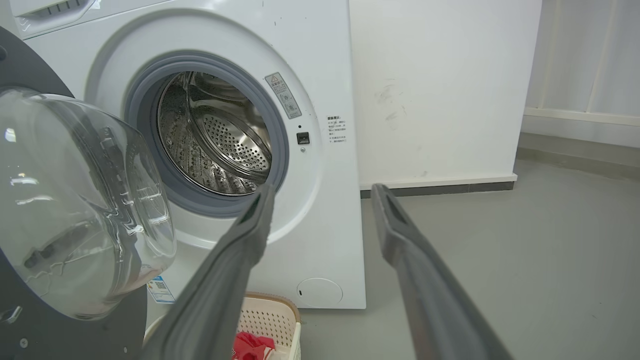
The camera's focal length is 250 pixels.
Q1. Now find how far point column 511, row 242 is from point column 345, row 322. Answer in cm. Reply in plain English.
A1. Straight-line distance, point column 345, row 322 to point column 511, row 242: 60.8 cm.

Q2. Could you estimate how far point column 511, row 242 is from the camera? Answer in cm. Use a full sentence.
A2. The image puts point column 511, row 242 at a depth of 78.6 cm.

Q3. What's the straight distance from point column 218, row 162 over to point column 504, row 98? Answer in cm. Use a full sentence.
A3. Going straight from point column 218, row 162 to point column 504, row 98 covers 106.6 cm.

